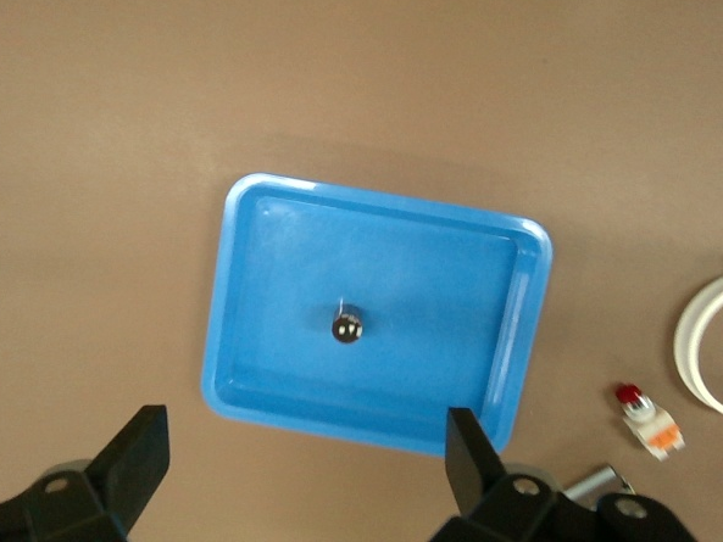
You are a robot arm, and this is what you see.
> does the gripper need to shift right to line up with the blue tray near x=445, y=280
Yep.
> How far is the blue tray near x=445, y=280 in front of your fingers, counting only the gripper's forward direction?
0.347 m.
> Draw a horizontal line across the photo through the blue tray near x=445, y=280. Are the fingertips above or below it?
Below.
